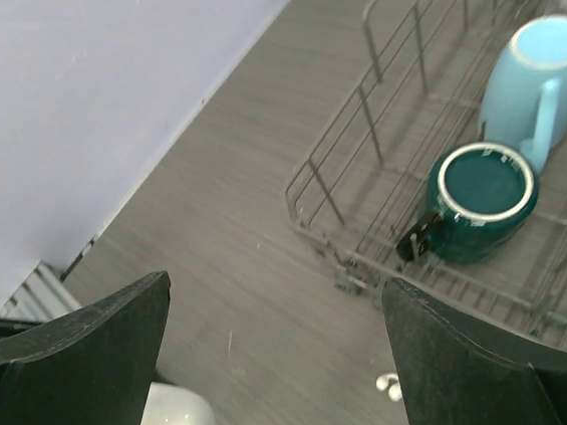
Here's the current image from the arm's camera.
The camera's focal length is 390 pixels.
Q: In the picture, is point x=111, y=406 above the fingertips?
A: no
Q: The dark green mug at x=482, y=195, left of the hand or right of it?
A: right
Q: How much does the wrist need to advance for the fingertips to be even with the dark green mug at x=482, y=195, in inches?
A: 5.5 inches
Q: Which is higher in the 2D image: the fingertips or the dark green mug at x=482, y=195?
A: the dark green mug at x=482, y=195
